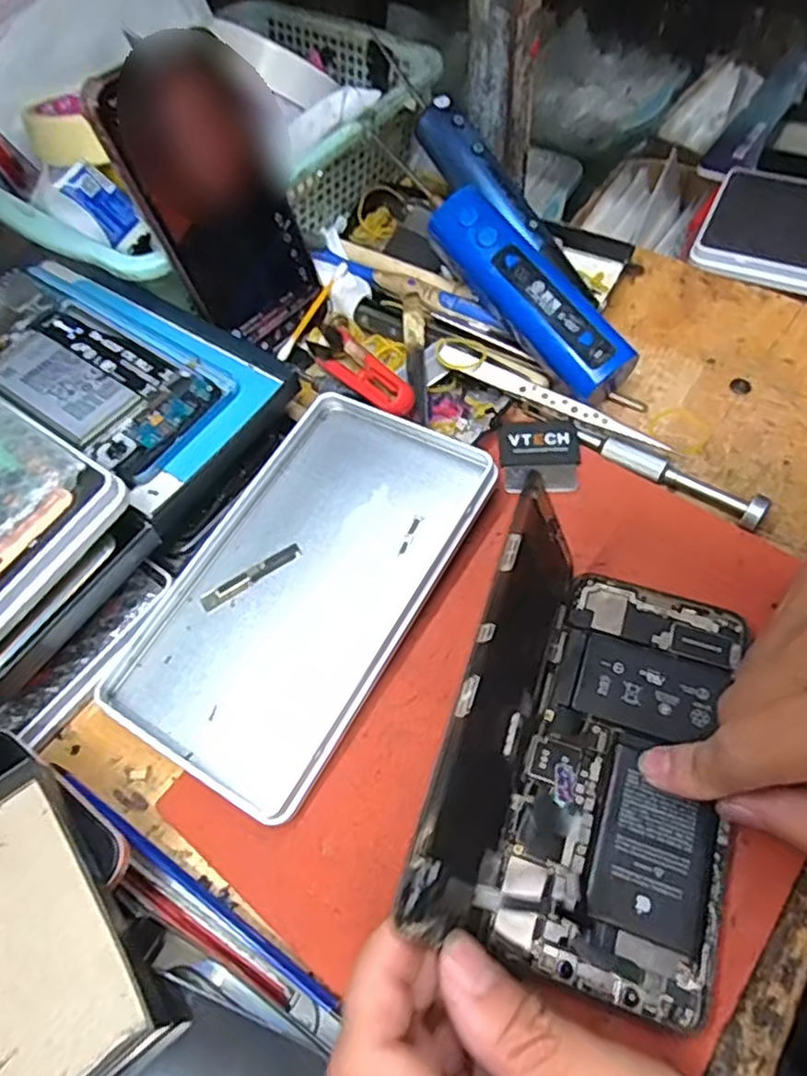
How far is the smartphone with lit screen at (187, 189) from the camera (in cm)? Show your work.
Opposite edges: (126, 34), (290, 335)
True span parallel to the image plane ≈ 17.3 cm
Apparent span = √((290 - 126)² + (335 - 34)²) = 343 px
Focal length ≈ 680 px
Depth = focal length × true span / apparent span = 680 × 17.3 / 343 = 34.3 cm
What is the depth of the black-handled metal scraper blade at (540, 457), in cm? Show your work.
Opposite edges: (499, 457), (580, 457)
True span parallel to the image plane ≈ 4.1 cm
Apparent span = 580 - 499 = 81 px
Depth = focal length × true span / apparent span = 680 × 4.1 / 81 = 34.4 cm
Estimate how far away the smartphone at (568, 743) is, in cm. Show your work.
Opposite edges: (541, 478), (399, 931)
True span parallel to the image plane ≈ 16.2 cm
Apparent span = √((541 - 399)² + (931 - 478)²) = 475 px
Depth = focal length × true span / apparent span = 680 × 16.2 / 475 = 23.2 cm
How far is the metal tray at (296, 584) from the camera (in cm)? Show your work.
Opposite edges: (414, 425), (184, 770)
True span parallel to the image plane ≈ 18.7 cm
Apparent span = √((414 - 184)² + (770 - 425)²) = 415 px
Depth = focal length × true span / apparent span = 680 × 18.7 / 415 = 30.6 cm
